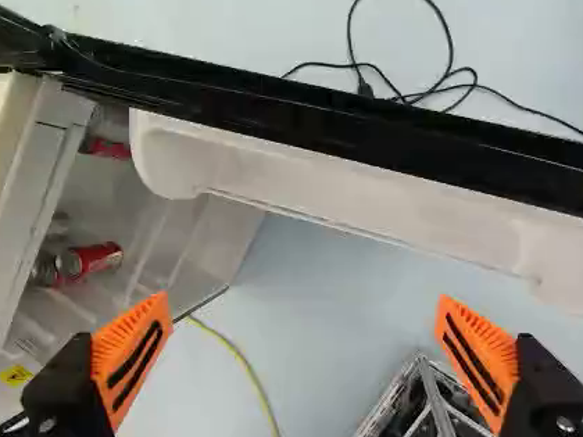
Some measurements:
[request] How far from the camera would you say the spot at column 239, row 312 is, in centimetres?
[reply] approx. 106.7 cm
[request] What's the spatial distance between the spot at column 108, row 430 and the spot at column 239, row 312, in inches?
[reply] approx. 38.5 in
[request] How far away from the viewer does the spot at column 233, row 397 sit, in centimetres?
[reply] approx. 108.4 cm
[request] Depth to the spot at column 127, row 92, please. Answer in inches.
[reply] approx. 9.0 in
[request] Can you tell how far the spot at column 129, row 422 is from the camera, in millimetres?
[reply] approx. 1176 mm
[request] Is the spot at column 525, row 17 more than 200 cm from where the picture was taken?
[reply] no
